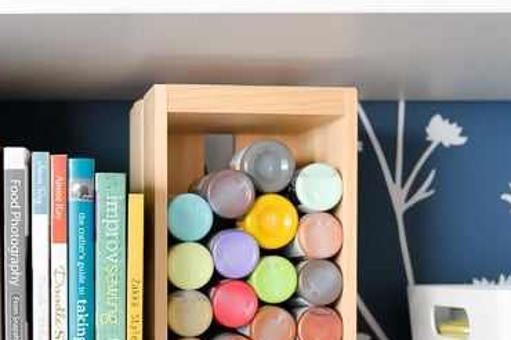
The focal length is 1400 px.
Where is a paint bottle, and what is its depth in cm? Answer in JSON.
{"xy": [265, 165], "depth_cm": 93.7}
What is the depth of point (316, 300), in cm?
92.7
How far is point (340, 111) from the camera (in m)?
0.924
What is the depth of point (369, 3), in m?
0.813
